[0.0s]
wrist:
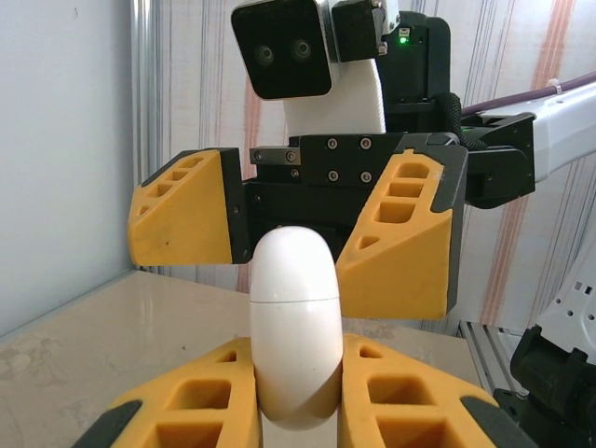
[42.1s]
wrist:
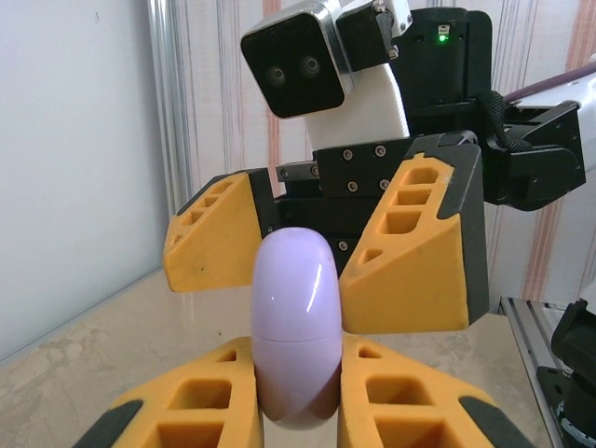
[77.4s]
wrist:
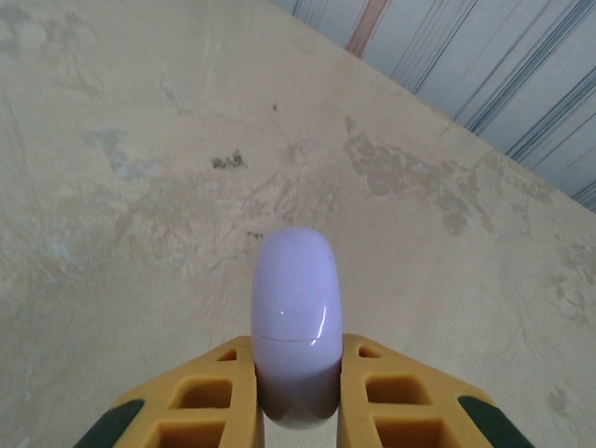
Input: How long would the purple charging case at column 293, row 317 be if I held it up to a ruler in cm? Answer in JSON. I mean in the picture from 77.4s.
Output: {"estimate_cm": 4.4}
